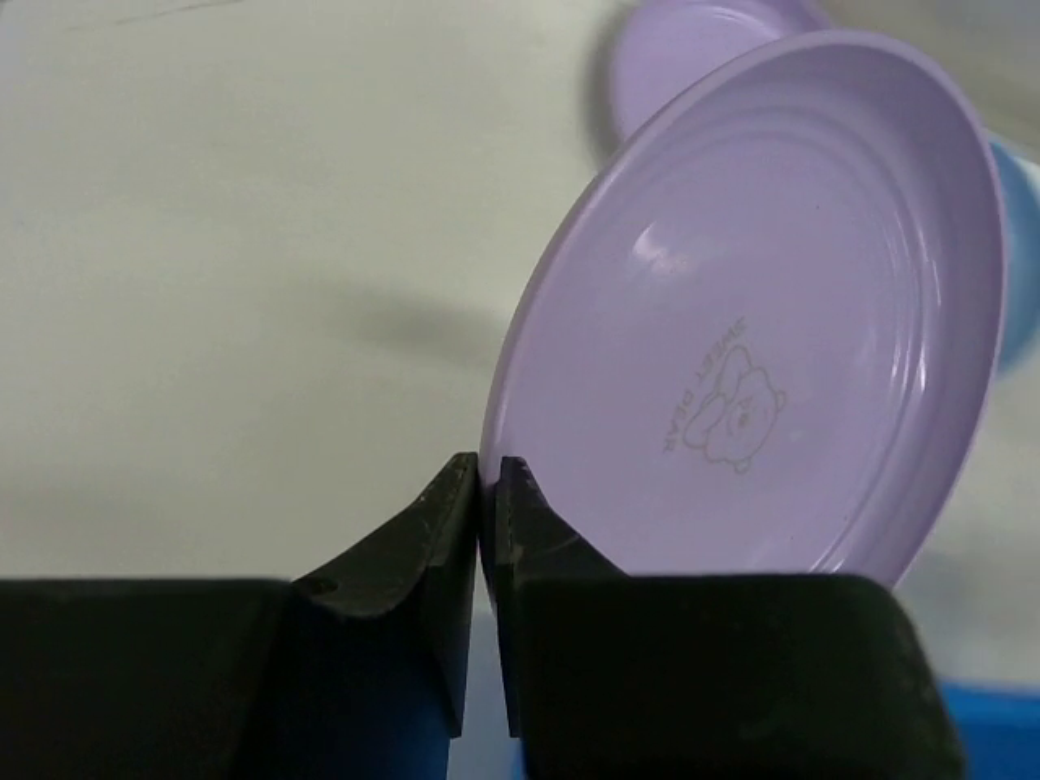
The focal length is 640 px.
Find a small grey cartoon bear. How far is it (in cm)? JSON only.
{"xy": [732, 426], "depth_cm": 19.3}
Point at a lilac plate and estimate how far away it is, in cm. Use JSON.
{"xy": [745, 364], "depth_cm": 18.7}
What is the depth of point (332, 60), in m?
0.394
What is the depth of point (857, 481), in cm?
21.9
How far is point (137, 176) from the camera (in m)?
0.360
